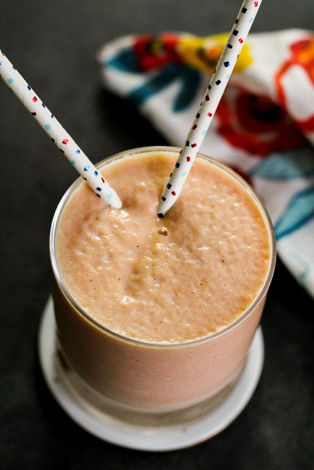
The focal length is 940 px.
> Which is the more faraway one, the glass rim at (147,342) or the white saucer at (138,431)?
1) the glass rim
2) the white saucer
2) the white saucer
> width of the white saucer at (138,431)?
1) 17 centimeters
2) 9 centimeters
2) 9 centimeters
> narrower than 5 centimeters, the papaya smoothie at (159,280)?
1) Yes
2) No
2) No
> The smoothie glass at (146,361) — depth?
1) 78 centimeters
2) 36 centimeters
2) 36 centimeters
